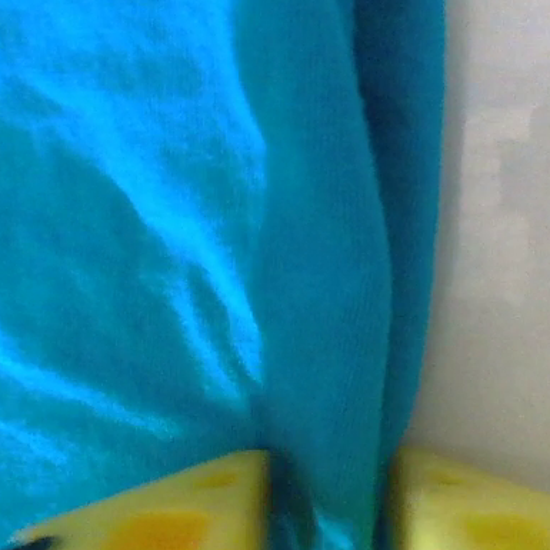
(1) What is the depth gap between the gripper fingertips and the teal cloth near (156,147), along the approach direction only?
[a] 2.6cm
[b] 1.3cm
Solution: a
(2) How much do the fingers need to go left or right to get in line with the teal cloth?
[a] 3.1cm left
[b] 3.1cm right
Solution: a
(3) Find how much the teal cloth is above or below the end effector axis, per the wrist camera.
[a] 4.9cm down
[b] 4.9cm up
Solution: b
